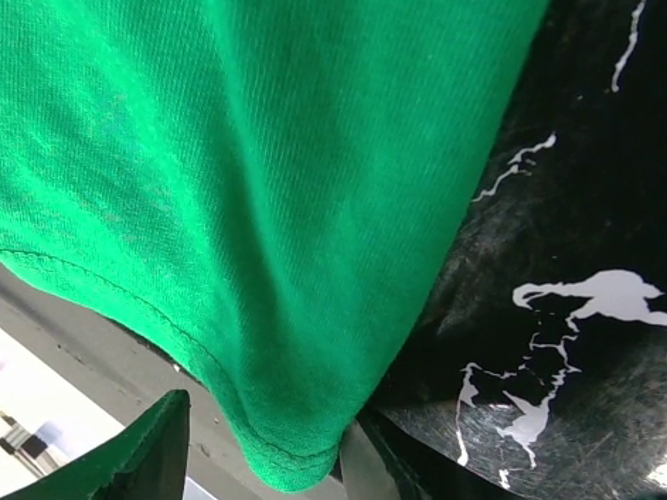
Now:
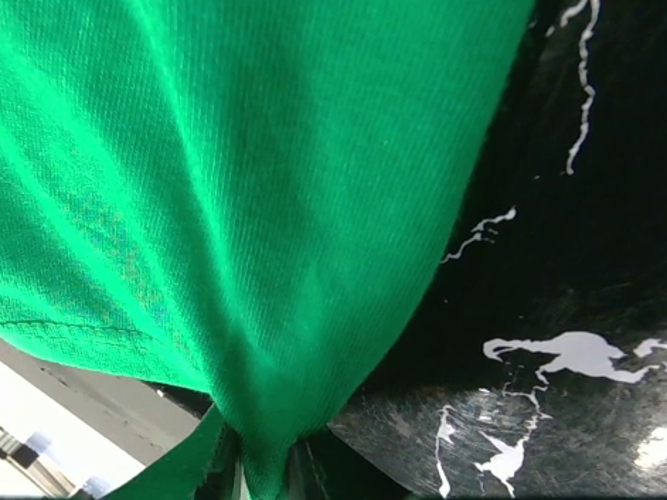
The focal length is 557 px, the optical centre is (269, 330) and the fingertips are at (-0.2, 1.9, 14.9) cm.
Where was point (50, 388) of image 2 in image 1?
[65, 369]
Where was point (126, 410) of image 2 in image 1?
[140, 388]
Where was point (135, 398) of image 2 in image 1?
[150, 374]
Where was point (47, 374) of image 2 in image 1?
[63, 352]
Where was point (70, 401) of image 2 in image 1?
[84, 381]
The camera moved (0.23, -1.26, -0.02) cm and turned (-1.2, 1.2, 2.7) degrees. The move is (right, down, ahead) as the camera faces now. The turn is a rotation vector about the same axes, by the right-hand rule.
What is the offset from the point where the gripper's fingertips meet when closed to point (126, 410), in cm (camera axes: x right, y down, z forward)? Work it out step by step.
In image 1: (140, 388)
Lens distortion: small
With the camera's turn undone = (140, 388) rotated by (1.2, -1.2, -2.7) degrees = (131, 383)
Parallax in y = 383 − 410 = -27 px
Pixels from centre = 383 − 330 = 53 px
Depth = (focal length × move down − pixels from centre × move ahead) / parallax = (557 × (-1.26) − 53 × (-0.02)) / (-27) = (-701.82 − (-1.06)) / (-27) = -700.76 / (-27) = 26.0 cm
Right of the camera = (x − centre x) × depth / focal length = (126 − 269) × 26.0 / 557 = -6.7 cm
Down from the camera = (y − centre y) × depth / focal length = (410 − 330) × 26.0 / 557 = 3.7 cm
From the fingertips = (right, down, depth) − fingertips = (-6.7, 3.7, 26.0) − (-0.2, 1.9, 14.9) = (-6.5, 1.8, 11.1) cm
Would the fingertips close on that exact spot? no
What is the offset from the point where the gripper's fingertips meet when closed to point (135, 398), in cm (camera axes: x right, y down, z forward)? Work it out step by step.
In image 1: (150, 374)
Lens distortion: small
With the camera's turn undone = (150, 374) rotated by (1.2, -1.2, -2.7) degrees = (140, 368)
Parallax in y = 368 − 398 = -30 px
Pixels from centre = 368 − 330 = 38 px
Depth = (focal length × move down − pixels from centre × move ahead) / parallax = (557 × (-1.26) − 38 × (-0.02)) / (-30) = (-701.82 − (-0.76)) / (-30) = -701.06 / (-30) = 23.4 cm
Right of the camera = (x − centre x) × depth / focal length = (135 − 269) × 23.4 / 557 = -5.6 cm
Down from the camera = (y − centre y) × depth / focal length = (398 − 330) × 23.4 / 557 = 2.9 cm
From the fingertips = (right, down, depth) − fingertips = (-5.6, 2.9, 23.4) − (-0.2, 1.9, 14.9) = (-5.4, 1.0, 8.5) cm
Would the fingertips close on that exact spot? no
